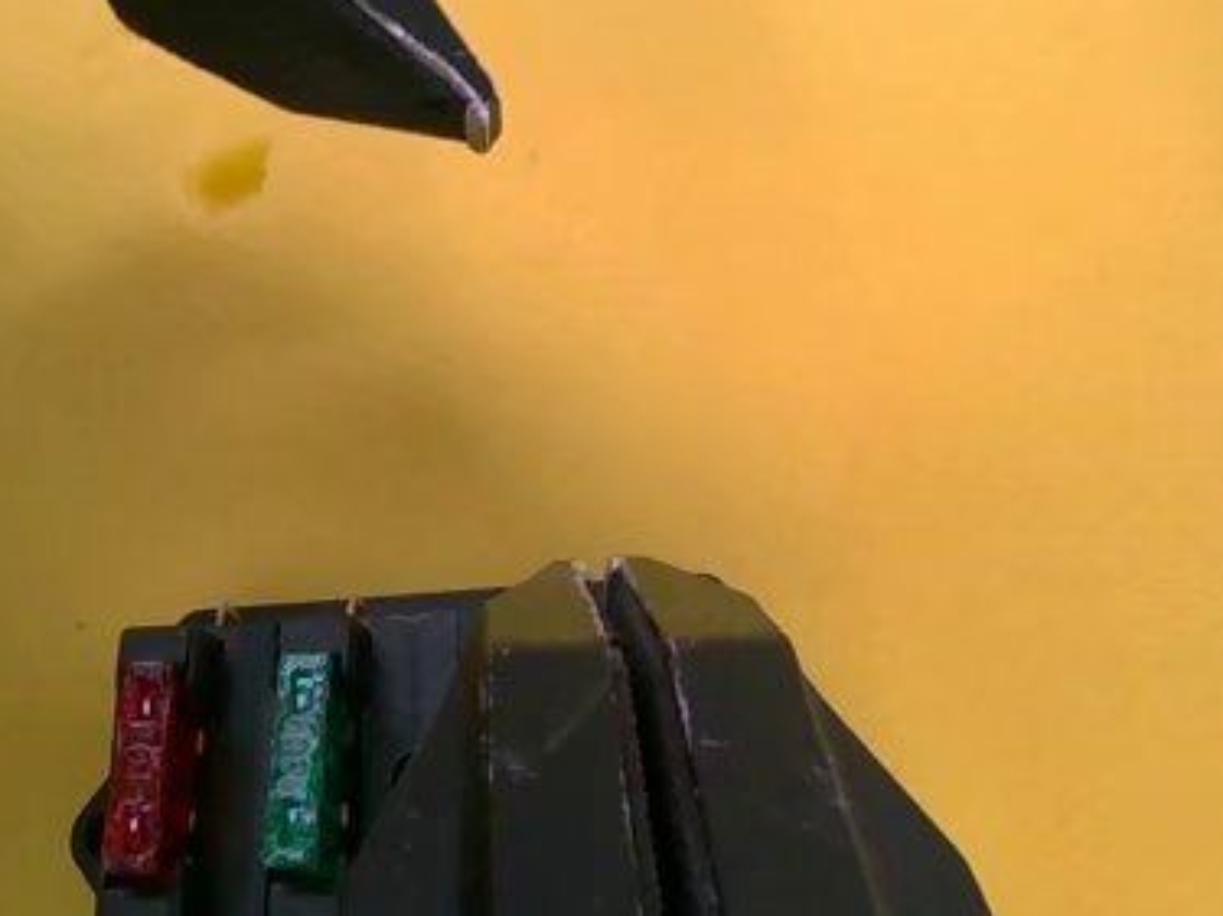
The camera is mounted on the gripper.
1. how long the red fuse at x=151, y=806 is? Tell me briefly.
I'd guess 0.021 m.
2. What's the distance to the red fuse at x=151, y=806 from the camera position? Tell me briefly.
I'd estimate 0.119 m.
